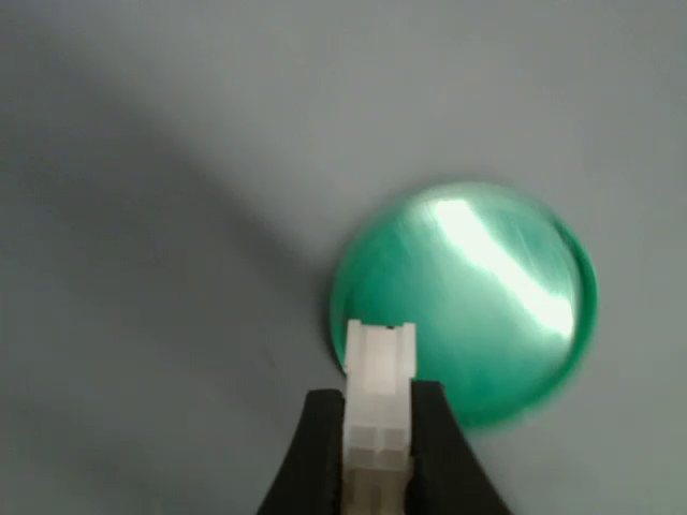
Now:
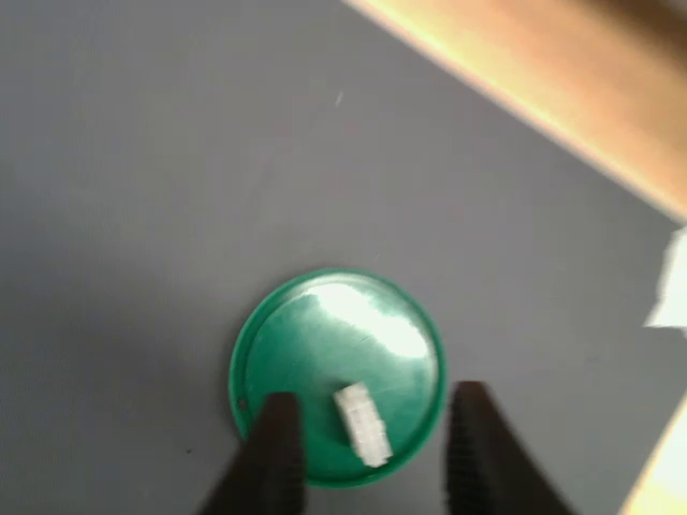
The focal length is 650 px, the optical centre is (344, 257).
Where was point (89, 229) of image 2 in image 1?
[193, 61]
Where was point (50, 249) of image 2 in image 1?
[139, 79]
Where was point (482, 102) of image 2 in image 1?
out of view
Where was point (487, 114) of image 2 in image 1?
out of view
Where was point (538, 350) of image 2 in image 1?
out of view
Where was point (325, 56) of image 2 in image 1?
out of view
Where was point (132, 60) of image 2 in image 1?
out of view
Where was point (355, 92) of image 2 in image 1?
out of view
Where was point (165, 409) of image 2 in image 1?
[250, 306]
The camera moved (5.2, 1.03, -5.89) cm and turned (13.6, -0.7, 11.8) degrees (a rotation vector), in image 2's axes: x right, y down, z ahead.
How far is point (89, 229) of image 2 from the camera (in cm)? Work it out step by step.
Match in image 1: (193, 61)
Lens distortion: small
Without the rotation = (193, 61) rotated by (-13.6, 0.7, -11.8) degrees = (187, 253)
Shift in x = 187 - 89 = 98 px
Pixels from centre = 187 - 344 = -157 px
Depth = (focal length · move right - pixels from centre · move ahead) / shift = (650 · 5.2 - (-157) · (-5.89)) / 98 = (3380 - 924.73) / 98 = 2455.27 / 98 = 25.1 cm
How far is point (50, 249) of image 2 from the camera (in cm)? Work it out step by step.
Match in image 1: (139, 79)
Lens distortion: small
Without the rotation = (139, 79) rotated by (-13.6, 0.7, -11.8) degrees = (138, 280)
Shift in x = 138 - 50 = 88 px
Pixels from centre = 138 - 344 = -206 px
Depth = (focal length · move right - pixels from centre · move ahead) / shift = (650 · 5.2 - (-206) · (-5.89)) / 88 = (3380 - 1213.34) / 88 = 2166.66 / 88 = 24.6 cm
